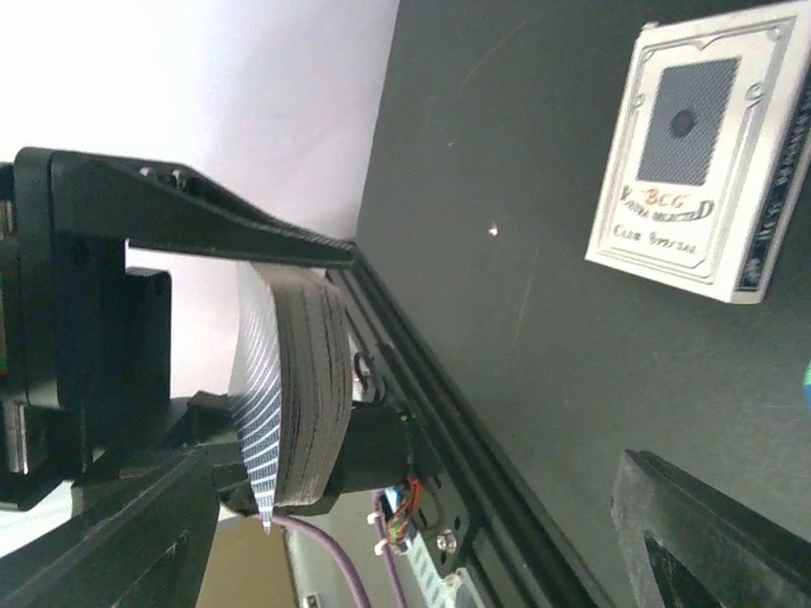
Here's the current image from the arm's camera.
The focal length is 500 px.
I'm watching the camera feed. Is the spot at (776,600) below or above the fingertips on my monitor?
below
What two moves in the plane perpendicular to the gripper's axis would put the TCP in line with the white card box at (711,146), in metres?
0.098 m right, 0.048 m up
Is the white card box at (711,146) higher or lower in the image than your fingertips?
higher
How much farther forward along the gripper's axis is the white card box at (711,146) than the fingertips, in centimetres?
about 9.9 cm
